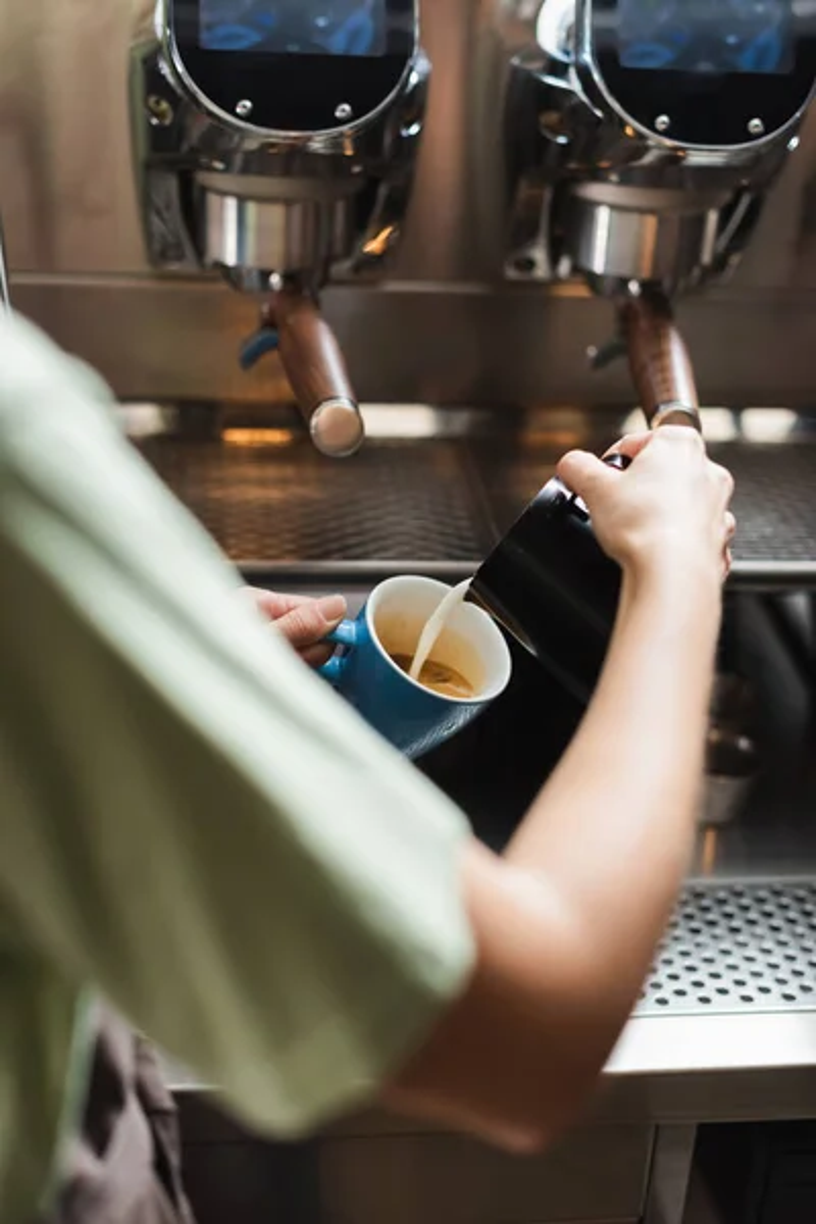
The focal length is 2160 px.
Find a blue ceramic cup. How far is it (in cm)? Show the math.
Pixel: (396, 688)
Edges: (331, 639), (506, 684)
Apparent span = √((506 − 331)² + (684 − 639)²) = 181 px
Real span ≈ 11.0 cm
Distance from the camera = focal length × real span ÷ apparent span = 2160 × 11.0 ÷ 181 = 131.3 cm
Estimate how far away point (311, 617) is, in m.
1.308
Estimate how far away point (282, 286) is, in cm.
155.3
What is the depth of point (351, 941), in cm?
87.9
